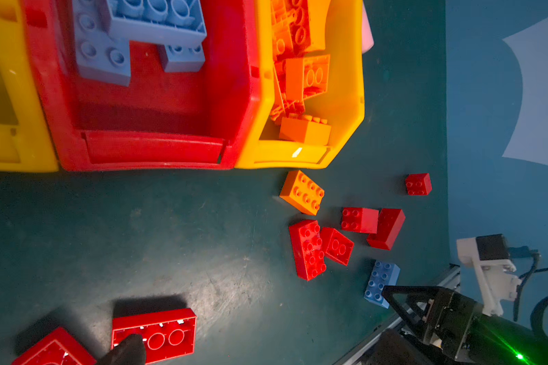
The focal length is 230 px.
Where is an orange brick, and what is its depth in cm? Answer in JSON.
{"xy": [302, 193], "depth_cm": 26.2}
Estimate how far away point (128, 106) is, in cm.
18.4
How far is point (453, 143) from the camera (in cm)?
51.1
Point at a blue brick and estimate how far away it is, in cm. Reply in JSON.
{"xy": [384, 274], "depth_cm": 36.3}
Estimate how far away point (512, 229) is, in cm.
47.4
